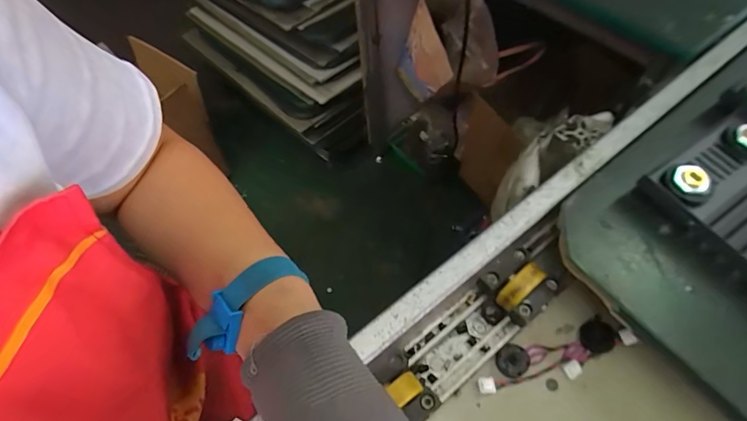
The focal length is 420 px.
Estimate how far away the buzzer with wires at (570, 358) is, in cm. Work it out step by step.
Opposite edges: (476, 383), (632, 331)
Real span ≈ 14.4 cm
Span in pixels = √((632 − 476)² + (383 − 331)²) = 164 px
Distance = focal length × real span ÷ span in pixels = 420 × 14.4 ÷ 164 = 36.9 cm
